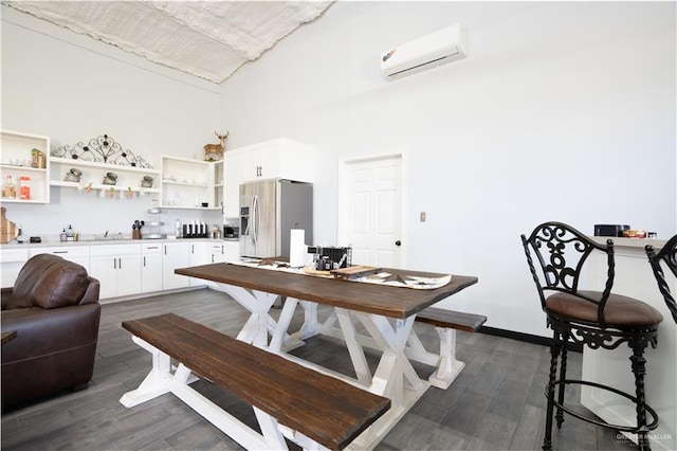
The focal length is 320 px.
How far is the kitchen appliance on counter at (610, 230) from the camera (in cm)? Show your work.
Edge pixels: (593, 228), (630, 229)
Physical size ≈ 20.5 cm
Size in pixels = √((630 − 593)² + (229 − 228)²) = 37 px
Depth = focal length × physical size / size in pixels = 320 × 20.5 / 37 = 177.3 cm
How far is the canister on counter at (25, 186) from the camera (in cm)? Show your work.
Edge pixels: (24, 176), (25, 200)
Physical size ≈ 32.2 cm
Size in pixels = √((25 − 24)² + (200 − 176)²) = 24 px
Depth = focal length × physical size / size in pixels = 320 × 32.2 / 24 = 429.3 cm
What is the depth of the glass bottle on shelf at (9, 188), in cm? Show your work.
Edge pixels: (9, 174), (9, 198)
Physical size ≈ 30.4 cm
Size in pixels = 198 − 174 = 24 px
Depth = focal length × physical size / size in pixels = 320 × 30.4 / 24 = 405.3 cm
